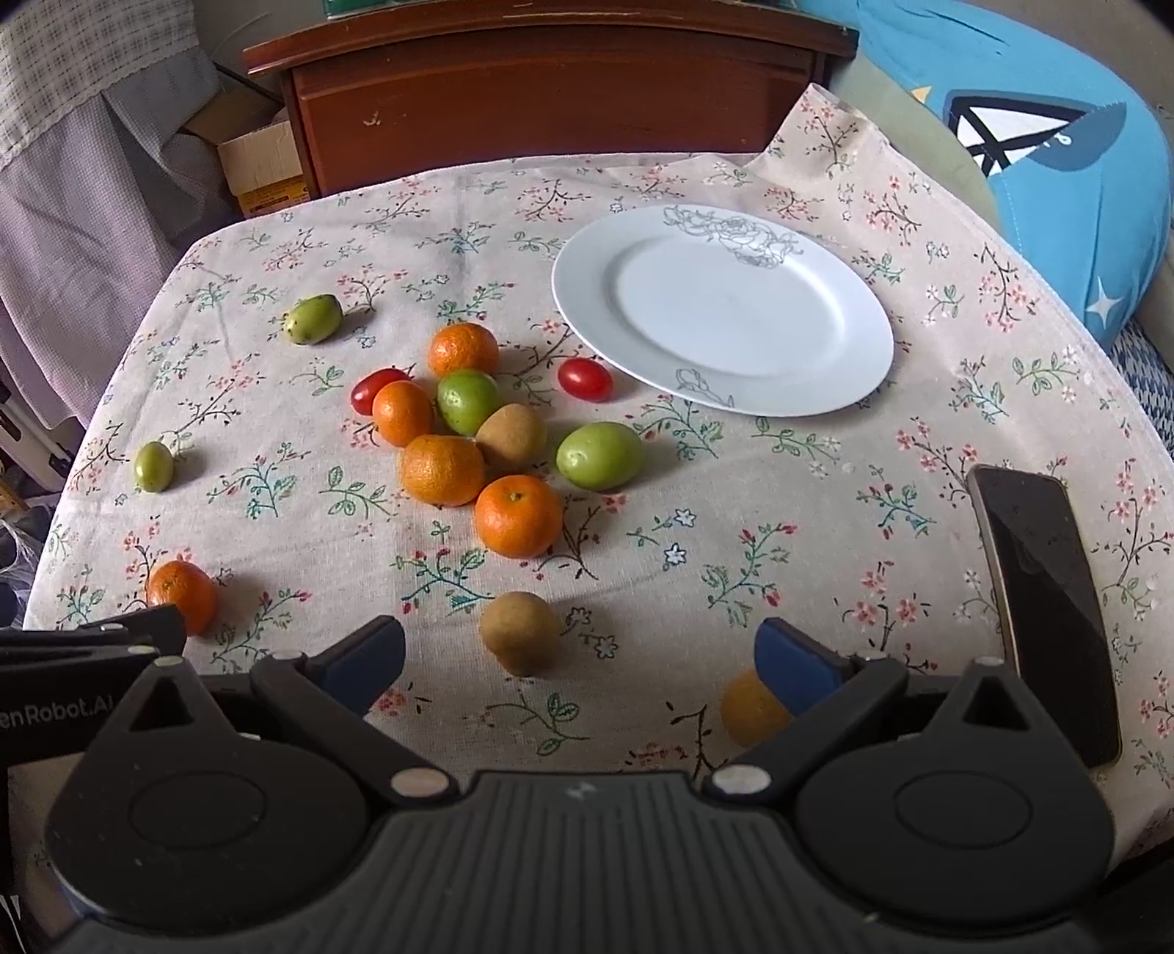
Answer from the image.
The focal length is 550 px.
From the camera's angle, does the yellowish fruit at <511, 442> head right if it's pushed away from the dark phone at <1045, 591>? Answer: no
If the arms must not cross, with one working from the image's left and the other from its right, which object goes to the right arm, the brown fruit at <752, 713> or the yellowish fruit at <511, 442>? Answer: the brown fruit
To grab the brown fruit at <752, 713> from the side while staying clear of the dark phone, approach from its left or right side, camera's view? Answer: left
